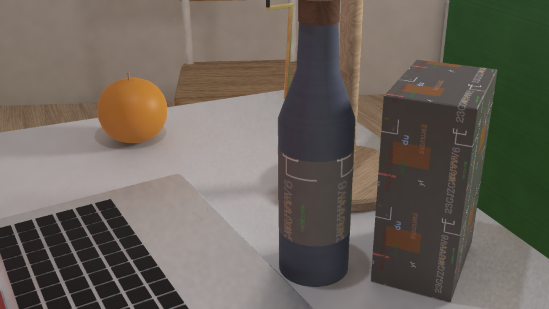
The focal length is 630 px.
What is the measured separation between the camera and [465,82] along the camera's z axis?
0.480 meters

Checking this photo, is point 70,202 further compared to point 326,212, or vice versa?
point 70,202

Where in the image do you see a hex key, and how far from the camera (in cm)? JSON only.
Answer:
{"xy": [288, 40], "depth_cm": 55.4}

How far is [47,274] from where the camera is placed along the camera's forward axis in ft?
1.707

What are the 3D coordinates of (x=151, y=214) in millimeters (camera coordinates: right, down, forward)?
(-118, 58, 606)

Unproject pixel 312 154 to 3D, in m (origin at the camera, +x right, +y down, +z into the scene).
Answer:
(0.028, 0.000, 0.471)

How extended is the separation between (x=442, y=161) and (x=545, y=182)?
20.14 inches

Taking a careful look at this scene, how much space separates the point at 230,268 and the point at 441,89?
0.222m

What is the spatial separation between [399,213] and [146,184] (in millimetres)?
288

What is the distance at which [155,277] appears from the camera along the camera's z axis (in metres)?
0.515

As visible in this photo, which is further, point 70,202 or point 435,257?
point 70,202

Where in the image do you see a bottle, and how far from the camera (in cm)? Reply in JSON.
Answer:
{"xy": [315, 155], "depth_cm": 47.1}

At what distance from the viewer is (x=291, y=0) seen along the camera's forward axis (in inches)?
88.83

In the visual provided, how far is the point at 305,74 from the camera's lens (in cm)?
46.2

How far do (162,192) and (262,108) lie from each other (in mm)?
280

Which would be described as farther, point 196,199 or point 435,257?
point 196,199

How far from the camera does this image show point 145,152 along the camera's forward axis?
0.761m

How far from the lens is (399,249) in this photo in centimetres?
50.4

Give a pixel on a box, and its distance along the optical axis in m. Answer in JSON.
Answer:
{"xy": [430, 175], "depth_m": 0.467}

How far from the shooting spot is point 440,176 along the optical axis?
0.463 meters
